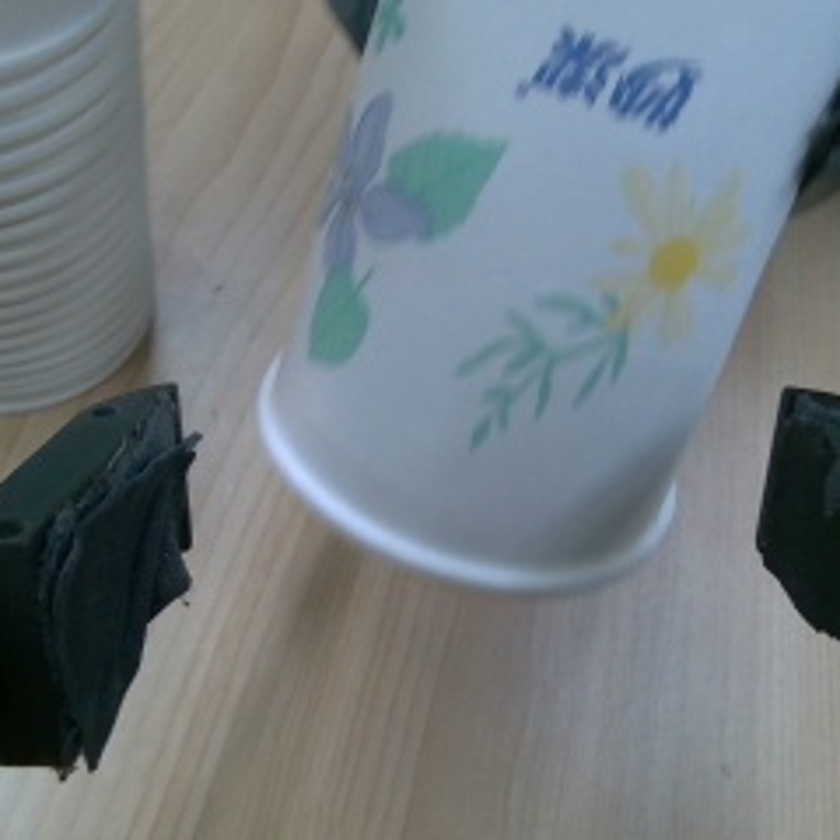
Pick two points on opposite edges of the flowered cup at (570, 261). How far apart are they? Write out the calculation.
Physical span: about 5.3 cm
Edge pixels: (331, 189), (743, 314)
Apparent span = sqrt((743 - 331)^2 + (314 - 189)^2) = 431 px
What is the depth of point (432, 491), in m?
0.097
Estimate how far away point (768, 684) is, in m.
0.194
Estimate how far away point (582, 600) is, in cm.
19.3
